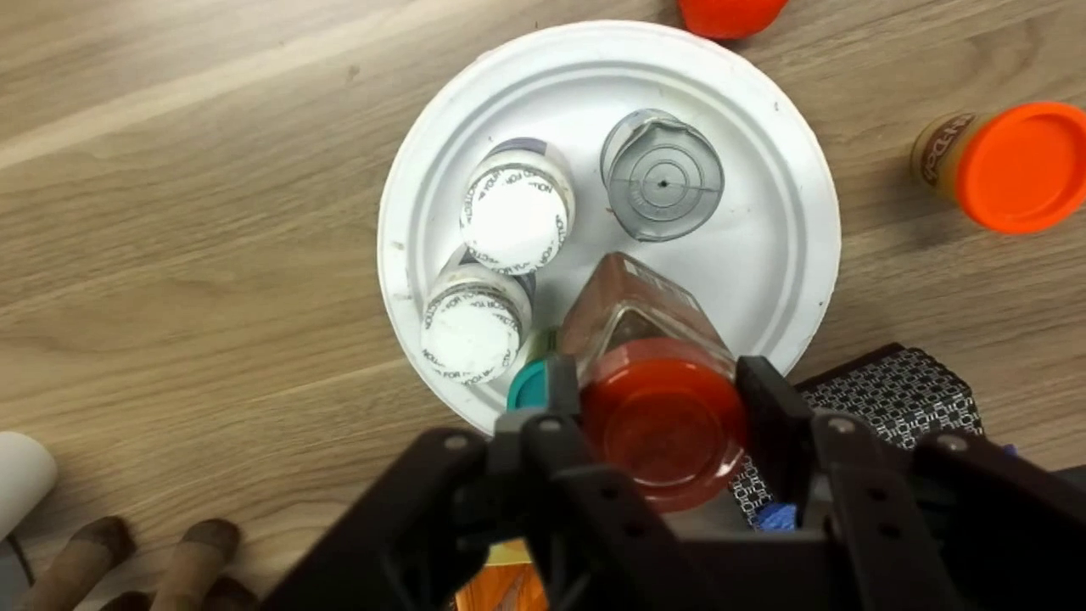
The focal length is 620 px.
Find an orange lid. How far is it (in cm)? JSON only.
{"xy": [1020, 187], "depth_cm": 24.8}
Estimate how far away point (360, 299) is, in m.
0.328
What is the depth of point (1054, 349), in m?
0.329
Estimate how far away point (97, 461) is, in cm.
36.8
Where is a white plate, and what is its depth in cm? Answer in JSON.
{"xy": [552, 87], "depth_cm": 27.8}
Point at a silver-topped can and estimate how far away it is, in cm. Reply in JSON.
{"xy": [662, 170], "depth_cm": 23.8}
